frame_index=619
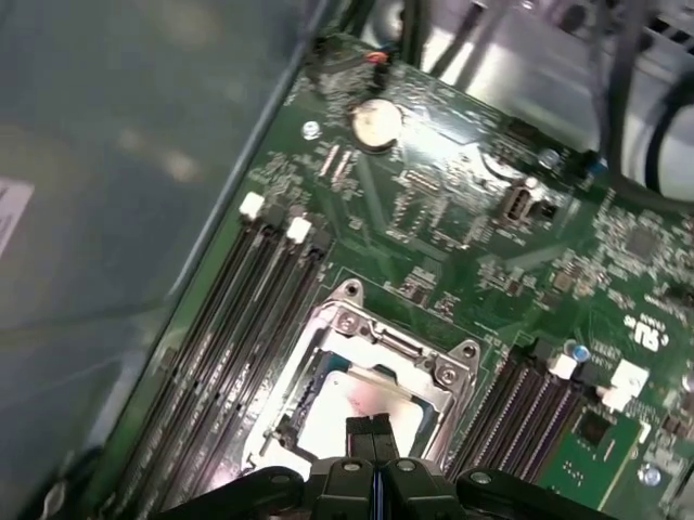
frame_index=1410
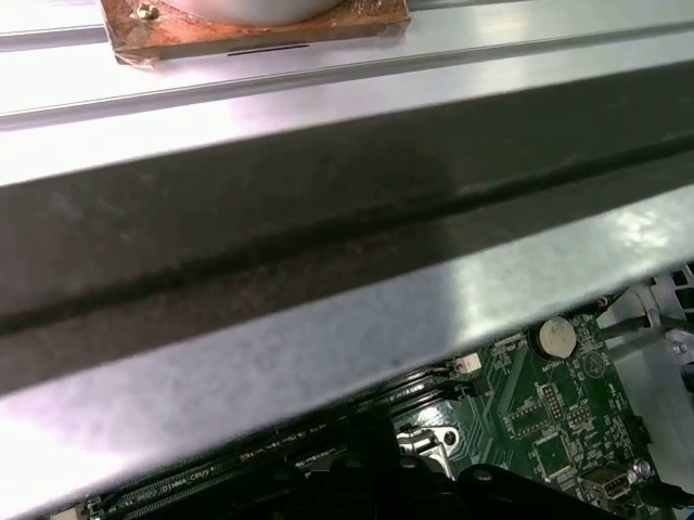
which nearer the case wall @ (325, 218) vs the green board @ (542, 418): The case wall
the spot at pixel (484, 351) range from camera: 19.5 cm
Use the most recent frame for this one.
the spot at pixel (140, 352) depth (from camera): 2.6 cm
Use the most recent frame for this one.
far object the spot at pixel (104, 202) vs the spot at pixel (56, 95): The spot at pixel (56, 95)
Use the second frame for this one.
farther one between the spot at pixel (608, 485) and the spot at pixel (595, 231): The spot at pixel (608, 485)
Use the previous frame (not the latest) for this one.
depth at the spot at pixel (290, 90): 18.2 cm
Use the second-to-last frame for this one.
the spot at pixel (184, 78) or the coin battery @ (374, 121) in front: The spot at pixel (184, 78)
